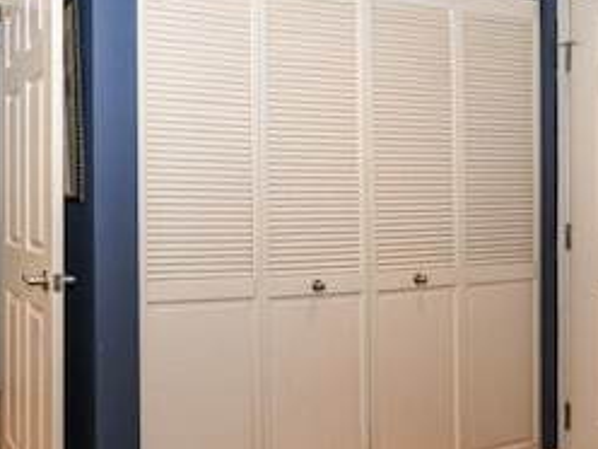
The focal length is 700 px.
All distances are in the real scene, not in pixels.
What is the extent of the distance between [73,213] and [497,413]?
197 centimetres

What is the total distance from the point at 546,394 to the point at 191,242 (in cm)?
182

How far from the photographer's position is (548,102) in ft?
10.7

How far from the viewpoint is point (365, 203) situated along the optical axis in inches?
109

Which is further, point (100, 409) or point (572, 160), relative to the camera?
point (572, 160)

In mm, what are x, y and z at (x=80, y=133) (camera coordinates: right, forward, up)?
(-728, 2224, 300)

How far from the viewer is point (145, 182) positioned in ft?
7.50

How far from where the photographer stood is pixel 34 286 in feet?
7.17

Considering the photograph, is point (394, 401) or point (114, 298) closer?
point (114, 298)

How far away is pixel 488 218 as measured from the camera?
3126mm

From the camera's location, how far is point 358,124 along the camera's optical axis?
2.74 m

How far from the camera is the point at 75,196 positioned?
2.33 meters

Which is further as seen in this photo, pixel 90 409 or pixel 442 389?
pixel 442 389

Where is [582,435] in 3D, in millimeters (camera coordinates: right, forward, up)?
(1148, 3305, -875)

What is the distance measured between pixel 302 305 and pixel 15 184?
115 cm

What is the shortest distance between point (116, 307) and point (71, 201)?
0.45 metres

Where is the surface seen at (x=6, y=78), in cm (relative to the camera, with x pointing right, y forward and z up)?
(-115, 257, 57)

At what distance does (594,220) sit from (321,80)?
4.44ft

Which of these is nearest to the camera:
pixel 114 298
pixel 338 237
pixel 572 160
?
pixel 114 298

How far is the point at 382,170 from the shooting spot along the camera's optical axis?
2.81 metres

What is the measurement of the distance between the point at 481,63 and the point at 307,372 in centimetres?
146

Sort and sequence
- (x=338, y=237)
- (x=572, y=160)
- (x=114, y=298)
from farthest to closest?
(x=572, y=160), (x=338, y=237), (x=114, y=298)

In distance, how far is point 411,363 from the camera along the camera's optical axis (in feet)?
9.63
